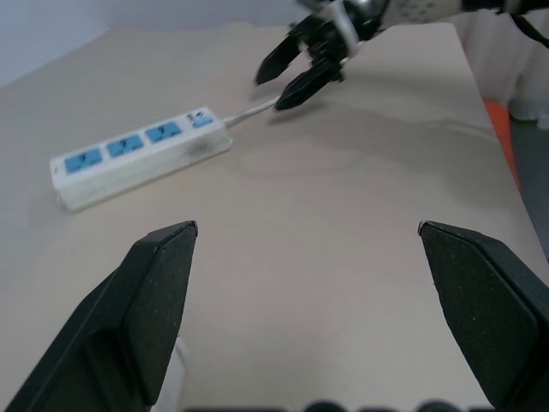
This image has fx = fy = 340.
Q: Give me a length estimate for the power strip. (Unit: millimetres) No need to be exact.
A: My estimate is 174 millimeters.
